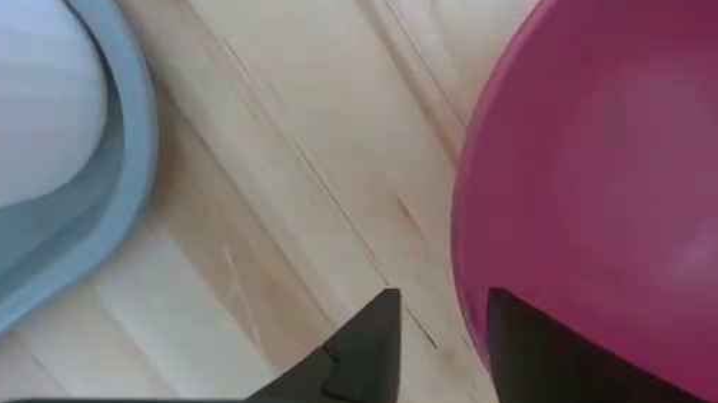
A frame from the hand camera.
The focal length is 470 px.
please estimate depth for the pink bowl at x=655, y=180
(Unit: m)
0.16 m
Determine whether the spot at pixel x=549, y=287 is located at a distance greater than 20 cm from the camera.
No
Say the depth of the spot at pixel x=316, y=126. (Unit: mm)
185 mm
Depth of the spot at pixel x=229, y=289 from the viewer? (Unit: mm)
202 mm
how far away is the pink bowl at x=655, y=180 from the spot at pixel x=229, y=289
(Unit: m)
0.17 m
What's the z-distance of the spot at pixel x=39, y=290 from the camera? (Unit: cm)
19 cm
